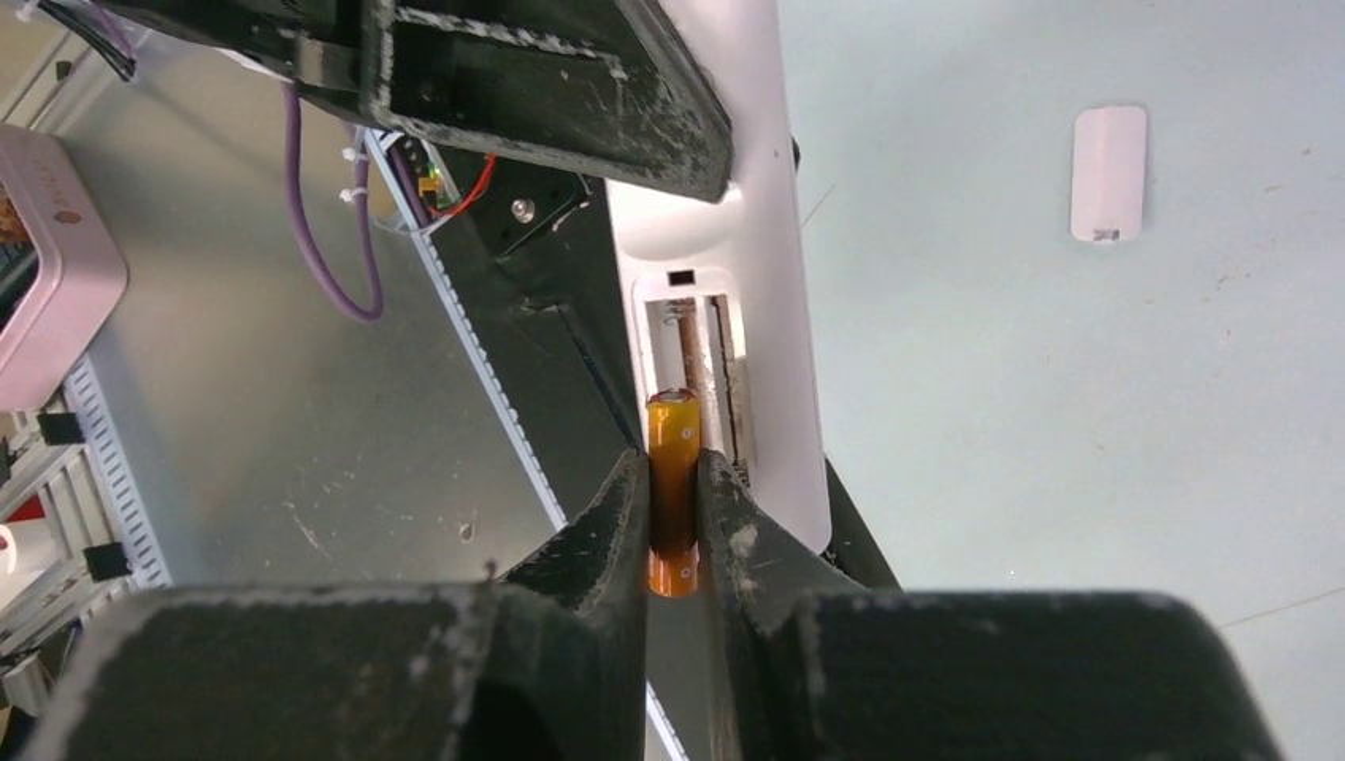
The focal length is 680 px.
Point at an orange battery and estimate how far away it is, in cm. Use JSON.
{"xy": [674, 408], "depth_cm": 13.3}
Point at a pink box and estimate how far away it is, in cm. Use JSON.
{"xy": [62, 309], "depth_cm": 52.6}
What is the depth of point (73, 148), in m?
0.580
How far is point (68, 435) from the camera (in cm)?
56.4
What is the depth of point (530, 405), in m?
0.408
